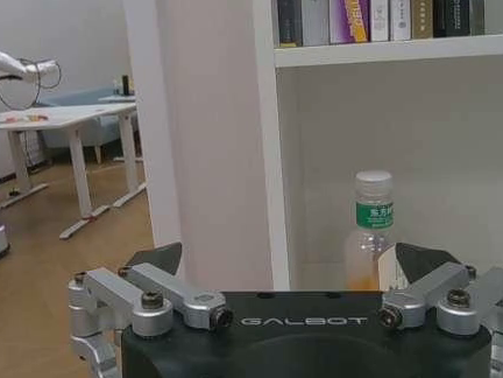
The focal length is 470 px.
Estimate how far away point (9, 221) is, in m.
3.17
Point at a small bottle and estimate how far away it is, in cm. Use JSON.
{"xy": [372, 239], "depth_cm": 50.9}
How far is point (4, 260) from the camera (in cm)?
256.2
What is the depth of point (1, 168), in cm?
407.6
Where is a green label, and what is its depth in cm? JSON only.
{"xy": [374, 216], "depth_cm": 50.4}
